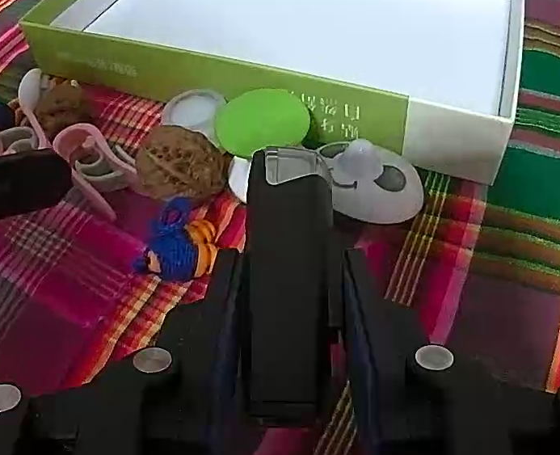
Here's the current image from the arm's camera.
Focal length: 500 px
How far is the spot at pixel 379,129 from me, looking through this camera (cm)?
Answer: ~18.0 cm
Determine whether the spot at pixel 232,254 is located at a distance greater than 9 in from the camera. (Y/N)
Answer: N
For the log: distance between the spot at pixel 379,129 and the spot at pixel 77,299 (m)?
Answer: ~0.128 m
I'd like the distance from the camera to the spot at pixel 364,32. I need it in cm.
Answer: ~23.9 cm
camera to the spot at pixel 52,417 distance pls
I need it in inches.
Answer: ~2.9 in
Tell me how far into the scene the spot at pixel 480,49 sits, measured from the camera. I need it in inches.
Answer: ~8.8 in
